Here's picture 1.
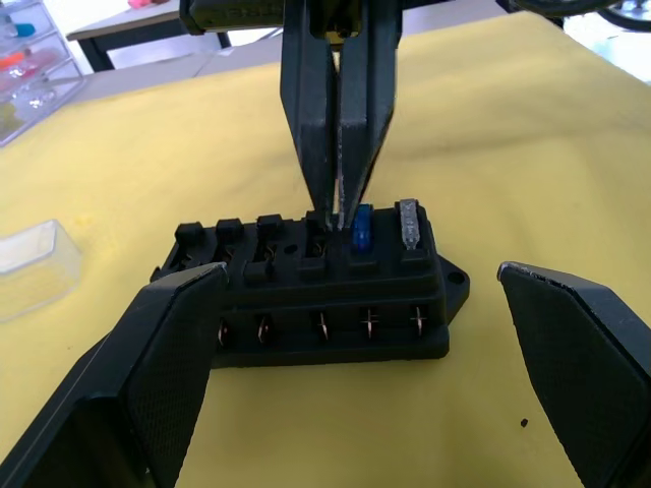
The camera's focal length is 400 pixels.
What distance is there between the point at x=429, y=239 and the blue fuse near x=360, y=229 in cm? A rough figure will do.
2 centimeters

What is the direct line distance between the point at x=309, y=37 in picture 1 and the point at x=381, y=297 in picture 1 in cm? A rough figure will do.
8 centimeters

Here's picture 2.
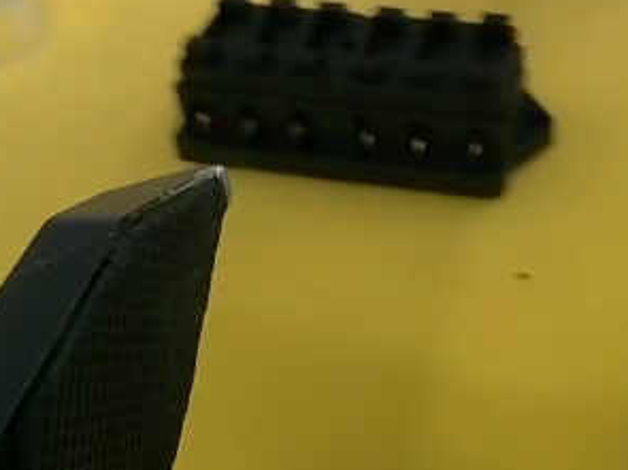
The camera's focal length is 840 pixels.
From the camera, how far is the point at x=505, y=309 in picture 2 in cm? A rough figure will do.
19 centimeters

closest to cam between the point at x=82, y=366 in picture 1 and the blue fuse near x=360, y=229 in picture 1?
The point at x=82, y=366 in picture 1

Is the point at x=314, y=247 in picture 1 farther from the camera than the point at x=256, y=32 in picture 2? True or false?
False

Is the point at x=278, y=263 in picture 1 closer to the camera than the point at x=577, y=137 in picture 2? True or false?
True

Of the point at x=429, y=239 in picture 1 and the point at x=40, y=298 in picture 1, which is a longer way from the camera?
The point at x=40, y=298 in picture 1

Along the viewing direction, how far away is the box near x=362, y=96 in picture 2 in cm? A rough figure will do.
21 centimeters

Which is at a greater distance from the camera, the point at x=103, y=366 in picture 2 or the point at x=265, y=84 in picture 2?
The point at x=265, y=84 in picture 2

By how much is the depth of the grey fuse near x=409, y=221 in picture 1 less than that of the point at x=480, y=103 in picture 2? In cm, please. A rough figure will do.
8 centimeters

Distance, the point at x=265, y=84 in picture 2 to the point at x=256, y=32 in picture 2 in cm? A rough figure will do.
2 centimeters

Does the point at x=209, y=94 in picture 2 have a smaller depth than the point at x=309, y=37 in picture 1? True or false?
False

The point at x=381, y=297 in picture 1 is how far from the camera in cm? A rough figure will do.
11 centimeters

